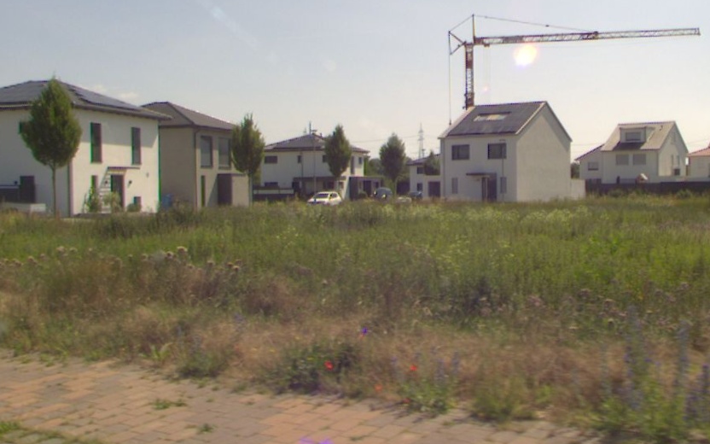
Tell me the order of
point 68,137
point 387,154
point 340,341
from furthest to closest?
point 387,154 > point 68,137 > point 340,341

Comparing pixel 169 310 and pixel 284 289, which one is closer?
pixel 169 310

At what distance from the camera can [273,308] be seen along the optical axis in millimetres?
8982

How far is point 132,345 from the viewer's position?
7.45 meters

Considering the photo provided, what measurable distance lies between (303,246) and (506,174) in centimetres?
5681

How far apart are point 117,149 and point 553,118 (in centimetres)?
4244

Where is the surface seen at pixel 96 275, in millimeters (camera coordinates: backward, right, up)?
(-8949, -2673, -522)

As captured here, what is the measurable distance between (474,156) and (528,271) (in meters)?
60.9

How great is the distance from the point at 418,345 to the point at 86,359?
2867 mm

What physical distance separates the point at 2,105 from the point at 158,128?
10.1 meters

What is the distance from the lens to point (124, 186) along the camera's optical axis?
53.3 meters

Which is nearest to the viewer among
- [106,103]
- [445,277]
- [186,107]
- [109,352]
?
[109,352]

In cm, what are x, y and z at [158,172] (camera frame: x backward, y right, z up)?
(-5667, -1296, 317)

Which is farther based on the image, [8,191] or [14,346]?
[8,191]

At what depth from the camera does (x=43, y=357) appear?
7.53 m

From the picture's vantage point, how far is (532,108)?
76125mm

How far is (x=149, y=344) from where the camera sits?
294 inches

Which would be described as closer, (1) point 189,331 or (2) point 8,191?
(1) point 189,331

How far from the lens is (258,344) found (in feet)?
23.8

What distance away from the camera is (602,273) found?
1298cm

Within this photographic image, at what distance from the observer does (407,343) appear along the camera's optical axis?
6.38 m

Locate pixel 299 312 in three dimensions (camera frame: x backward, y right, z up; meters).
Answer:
(-8.79, -0.57, -0.90)

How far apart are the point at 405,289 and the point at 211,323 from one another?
183cm
